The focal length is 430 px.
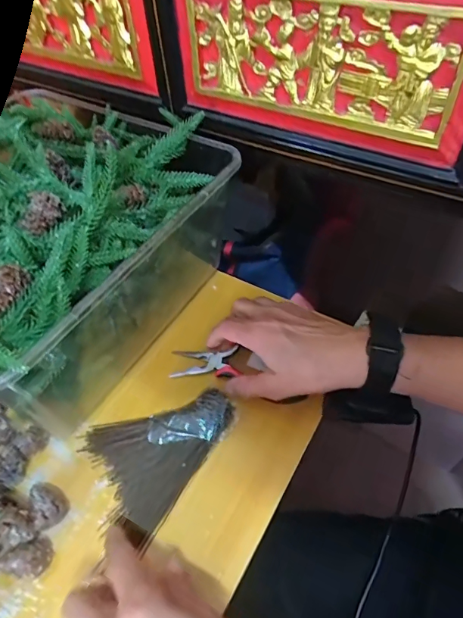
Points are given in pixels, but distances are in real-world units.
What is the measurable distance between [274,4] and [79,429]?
378 mm

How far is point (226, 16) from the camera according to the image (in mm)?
340

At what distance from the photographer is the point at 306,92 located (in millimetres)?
352

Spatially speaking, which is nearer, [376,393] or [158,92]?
[376,393]

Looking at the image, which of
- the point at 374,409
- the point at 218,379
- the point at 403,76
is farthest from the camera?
the point at 218,379

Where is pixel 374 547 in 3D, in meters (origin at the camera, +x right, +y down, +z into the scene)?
(0.139, 0.232, 0.419)

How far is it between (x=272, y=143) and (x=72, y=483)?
34.5 centimetres

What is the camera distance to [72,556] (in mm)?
322

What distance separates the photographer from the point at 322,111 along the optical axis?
1.161 ft

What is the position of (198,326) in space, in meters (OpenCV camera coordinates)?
(-0.038, 0.020, 0.500)

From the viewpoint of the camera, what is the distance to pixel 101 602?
0.860 feet

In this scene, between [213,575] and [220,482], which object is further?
[220,482]

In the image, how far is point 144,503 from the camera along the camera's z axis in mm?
339

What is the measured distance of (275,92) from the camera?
366 millimetres

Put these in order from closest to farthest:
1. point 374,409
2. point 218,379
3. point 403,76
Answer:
point 403,76 → point 374,409 → point 218,379

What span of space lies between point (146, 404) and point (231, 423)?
0.08 meters

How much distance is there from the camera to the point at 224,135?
41.8 cm

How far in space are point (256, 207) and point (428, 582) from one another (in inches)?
21.92

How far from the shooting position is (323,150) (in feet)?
1.24

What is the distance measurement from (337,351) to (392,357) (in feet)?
0.13

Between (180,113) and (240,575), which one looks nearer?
(240,575)

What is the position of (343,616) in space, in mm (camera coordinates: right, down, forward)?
(103, 283, 395)

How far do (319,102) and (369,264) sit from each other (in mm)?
614
